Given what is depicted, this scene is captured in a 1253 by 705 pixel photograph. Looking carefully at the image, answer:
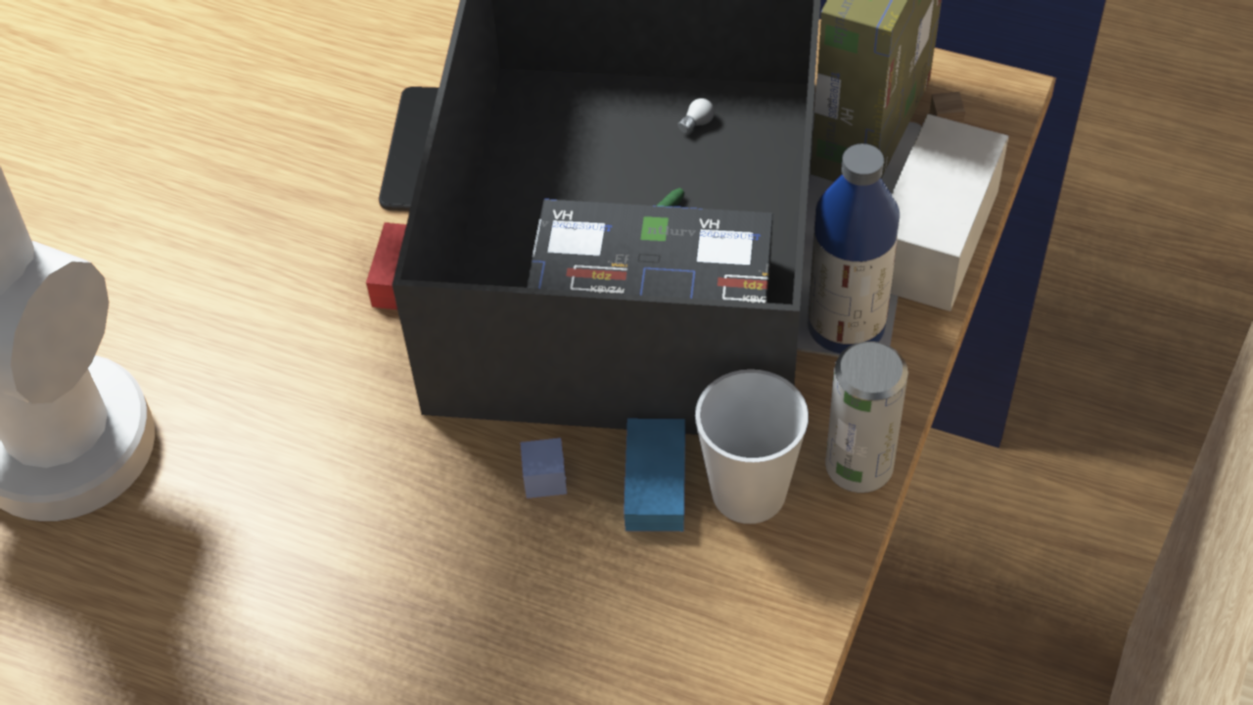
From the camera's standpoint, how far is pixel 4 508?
1.42 metres

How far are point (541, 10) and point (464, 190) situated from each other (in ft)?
0.64

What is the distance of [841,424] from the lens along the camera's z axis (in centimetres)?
134.1

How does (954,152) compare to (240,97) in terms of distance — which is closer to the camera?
(954,152)

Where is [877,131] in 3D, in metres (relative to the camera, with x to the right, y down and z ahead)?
(0.212, -0.186, 1.521)

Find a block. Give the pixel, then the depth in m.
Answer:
(655,475), 1.392 m

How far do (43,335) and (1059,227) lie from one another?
1.87 m

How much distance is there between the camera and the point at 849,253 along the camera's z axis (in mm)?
1378

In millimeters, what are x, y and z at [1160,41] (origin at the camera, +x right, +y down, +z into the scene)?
(895, -521, 3016)

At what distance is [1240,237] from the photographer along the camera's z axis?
2760 mm

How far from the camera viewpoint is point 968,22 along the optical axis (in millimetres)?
1962

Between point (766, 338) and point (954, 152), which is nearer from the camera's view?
point (766, 338)

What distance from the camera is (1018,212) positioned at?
2163 millimetres

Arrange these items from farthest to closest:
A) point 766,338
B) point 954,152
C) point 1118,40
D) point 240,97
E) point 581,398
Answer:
point 1118,40
point 240,97
point 954,152
point 581,398
point 766,338

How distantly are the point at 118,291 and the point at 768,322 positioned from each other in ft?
1.95

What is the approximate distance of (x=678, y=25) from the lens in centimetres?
162.5

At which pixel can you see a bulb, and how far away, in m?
(697, 115), 1.623 m

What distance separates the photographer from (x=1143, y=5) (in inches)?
120.82

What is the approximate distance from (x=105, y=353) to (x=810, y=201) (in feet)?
2.03
